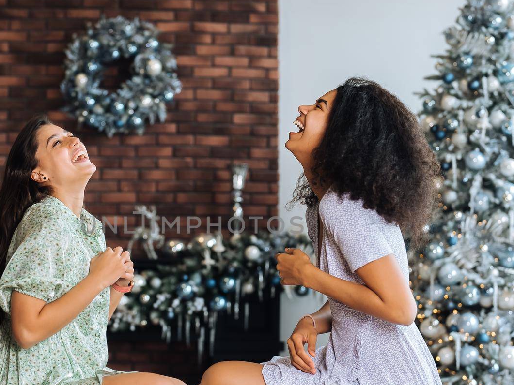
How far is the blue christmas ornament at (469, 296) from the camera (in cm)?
314.6
